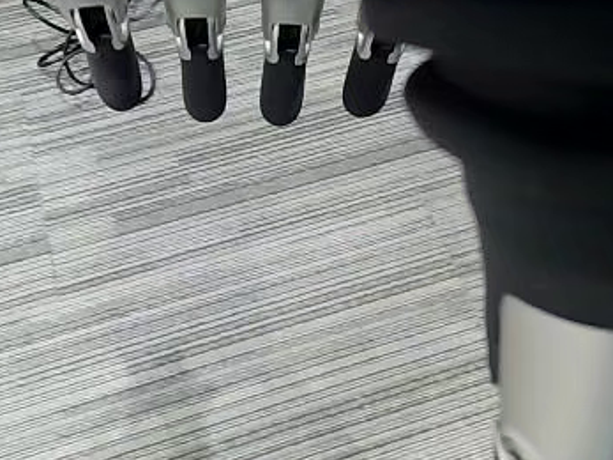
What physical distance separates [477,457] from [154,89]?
0.597m

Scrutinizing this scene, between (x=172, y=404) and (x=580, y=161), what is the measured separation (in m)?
0.574

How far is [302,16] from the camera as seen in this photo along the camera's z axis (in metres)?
0.147

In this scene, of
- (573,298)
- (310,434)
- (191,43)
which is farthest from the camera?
(310,434)

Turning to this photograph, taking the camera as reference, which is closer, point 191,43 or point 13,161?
point 191,43

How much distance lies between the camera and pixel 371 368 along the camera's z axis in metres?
0.615

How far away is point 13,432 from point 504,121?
2.062 ft

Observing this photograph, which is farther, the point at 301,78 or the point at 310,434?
the point at 310,434

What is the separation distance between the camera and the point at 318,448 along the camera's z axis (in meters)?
0.577

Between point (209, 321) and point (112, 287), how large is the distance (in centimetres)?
12.2

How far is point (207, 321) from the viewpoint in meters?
0.622

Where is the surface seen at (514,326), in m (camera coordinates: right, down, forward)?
(0.036, 0.017, 0.100)

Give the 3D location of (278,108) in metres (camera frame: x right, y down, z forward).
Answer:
(-0.010, -0.038, 0.170)

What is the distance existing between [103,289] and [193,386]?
0.156 metres

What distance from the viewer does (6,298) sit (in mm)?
612

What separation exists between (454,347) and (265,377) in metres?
0.216

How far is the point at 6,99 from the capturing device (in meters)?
0.715

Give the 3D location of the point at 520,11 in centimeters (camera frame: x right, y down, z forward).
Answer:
(2.3, -2.3, 6.0)

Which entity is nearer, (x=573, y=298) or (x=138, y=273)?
(x=573, y=298)

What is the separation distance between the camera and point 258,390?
59.5 centimetres

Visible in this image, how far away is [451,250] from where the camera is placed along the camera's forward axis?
0.681 metres

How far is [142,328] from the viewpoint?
2.008 feet

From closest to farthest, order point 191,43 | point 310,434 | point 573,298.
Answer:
point 573,298, point 191,43, point 310,434
